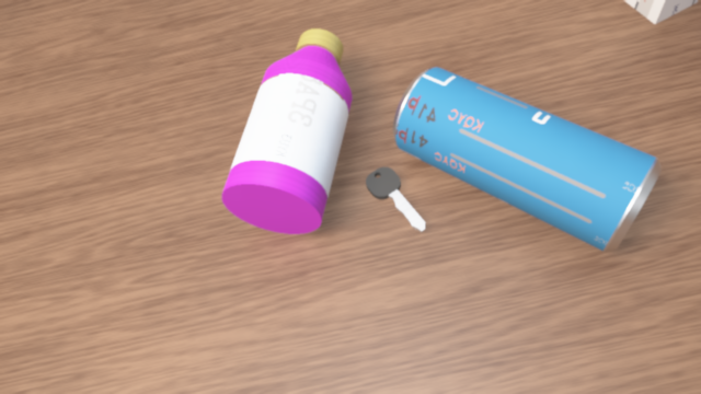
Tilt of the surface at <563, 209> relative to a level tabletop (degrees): 69
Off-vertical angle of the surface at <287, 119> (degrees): 79
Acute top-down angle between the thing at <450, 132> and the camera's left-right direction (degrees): 36
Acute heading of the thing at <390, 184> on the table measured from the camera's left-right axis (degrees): 57
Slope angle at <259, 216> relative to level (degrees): 90
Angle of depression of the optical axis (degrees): 58
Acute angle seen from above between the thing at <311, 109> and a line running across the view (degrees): 79
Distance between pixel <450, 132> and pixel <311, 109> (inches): 3
